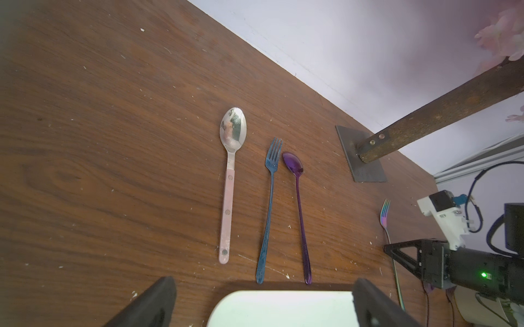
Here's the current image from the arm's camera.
[request] What is the silver spoon @ (233, 127)'s position relative to the fingertips, in the tool frame in m? Roughly is fine.
[reply] 0.05 meters to the left; 0.02 meters up; 0.24 meters forward
[request] does the gripper's pointing line pass within 0.04 meters of the purple spoon @ (292, 160)
[reply] No
[request] can u tell if the fork @ (273, 152) is left or right of gripper
[reply] Right
[request] What is the remaining forward travel for the fingers to reach the fork @ (273, 152) in m? Roughly is fine.
[reply] About 0.26 meters
